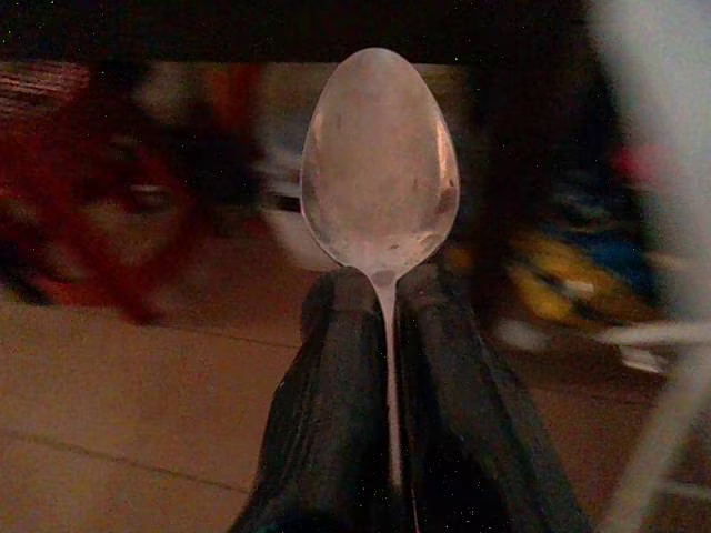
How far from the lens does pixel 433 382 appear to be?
0.06 m

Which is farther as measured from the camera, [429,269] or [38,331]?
[38,331]

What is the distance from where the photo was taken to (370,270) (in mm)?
114

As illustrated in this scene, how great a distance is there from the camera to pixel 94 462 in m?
0.80

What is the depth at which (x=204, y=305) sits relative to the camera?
925 mm

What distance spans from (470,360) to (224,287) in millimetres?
934

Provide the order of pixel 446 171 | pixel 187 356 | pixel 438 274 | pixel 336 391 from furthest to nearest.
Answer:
pixel 187 356 → pixel 446 171 → pixel 438 274 → pixel 336 391

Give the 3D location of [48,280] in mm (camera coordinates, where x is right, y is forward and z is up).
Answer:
(-654, 953, -44)

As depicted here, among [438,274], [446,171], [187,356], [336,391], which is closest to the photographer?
[336,391]

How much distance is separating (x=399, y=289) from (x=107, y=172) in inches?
37.88

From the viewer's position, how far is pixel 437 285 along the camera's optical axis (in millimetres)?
83

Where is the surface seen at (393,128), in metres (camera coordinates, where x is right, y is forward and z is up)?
(0.010, 0.117, 0.034)

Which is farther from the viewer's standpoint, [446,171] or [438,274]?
[446,171]

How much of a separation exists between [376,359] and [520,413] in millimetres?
21

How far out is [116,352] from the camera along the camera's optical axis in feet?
2.88

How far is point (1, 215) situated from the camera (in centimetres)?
87.2

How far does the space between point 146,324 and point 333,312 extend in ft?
3.09

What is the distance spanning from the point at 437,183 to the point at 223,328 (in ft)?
2.75

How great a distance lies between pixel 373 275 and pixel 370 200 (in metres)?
0.02

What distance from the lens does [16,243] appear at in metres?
0.91

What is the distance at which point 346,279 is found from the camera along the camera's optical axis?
0.09 m

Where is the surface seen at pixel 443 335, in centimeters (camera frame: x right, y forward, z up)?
(1.4, 6.9, -1.2)
